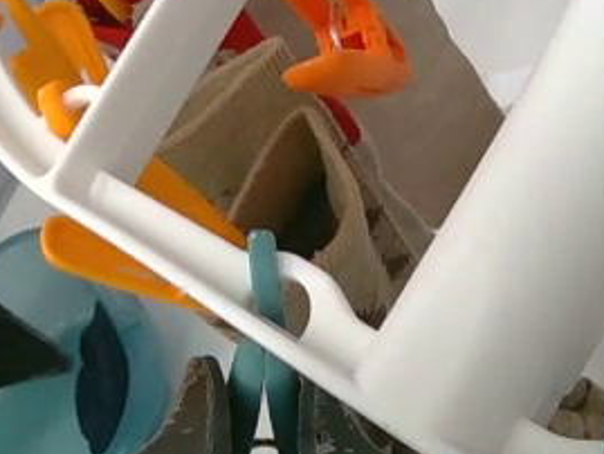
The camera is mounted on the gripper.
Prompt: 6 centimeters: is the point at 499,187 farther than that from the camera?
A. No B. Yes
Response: B. Yes

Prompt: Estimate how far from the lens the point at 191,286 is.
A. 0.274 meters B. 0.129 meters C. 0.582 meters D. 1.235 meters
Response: B. 0.129 meters

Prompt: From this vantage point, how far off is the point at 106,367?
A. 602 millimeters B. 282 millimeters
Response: A. 602 millimeters

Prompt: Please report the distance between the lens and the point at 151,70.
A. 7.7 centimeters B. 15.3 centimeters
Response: B. 15.3 centimeters

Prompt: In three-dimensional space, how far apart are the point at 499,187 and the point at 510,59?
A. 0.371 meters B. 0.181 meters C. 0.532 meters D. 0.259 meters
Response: C. 0.532 meters

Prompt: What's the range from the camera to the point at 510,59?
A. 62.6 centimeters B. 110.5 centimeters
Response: A. 62.6 centimeters

